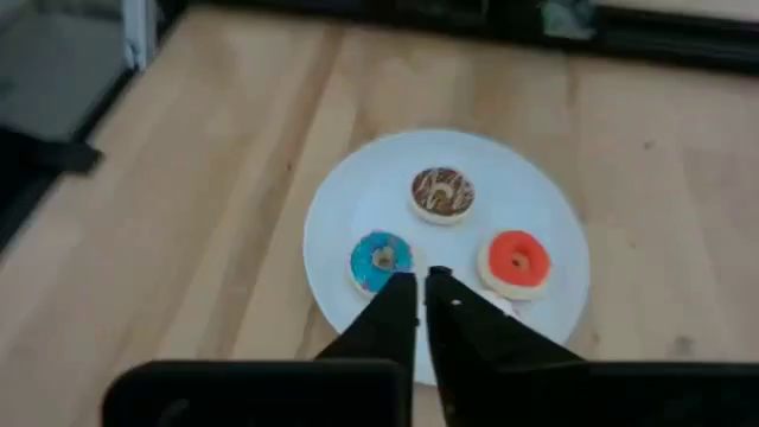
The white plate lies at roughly 11 inches from the camera.
